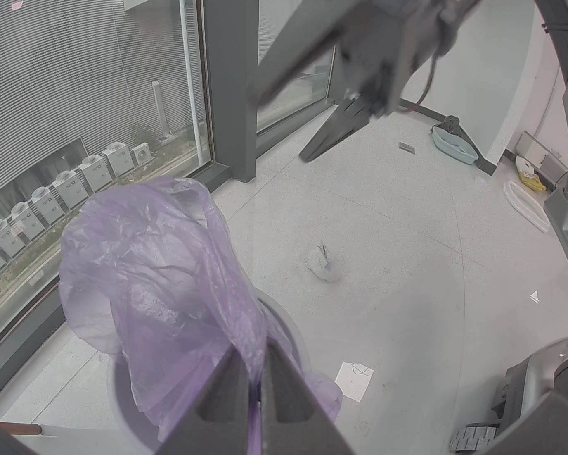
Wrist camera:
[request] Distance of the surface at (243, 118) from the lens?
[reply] About 61.8cm
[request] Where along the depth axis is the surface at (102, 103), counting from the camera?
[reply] About 33.7cm
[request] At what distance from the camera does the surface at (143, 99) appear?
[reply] About 42.6cm
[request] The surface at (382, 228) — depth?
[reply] About 72.4cm
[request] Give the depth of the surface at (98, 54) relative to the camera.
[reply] About 26.9cm
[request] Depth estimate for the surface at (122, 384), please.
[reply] About 16.0cm
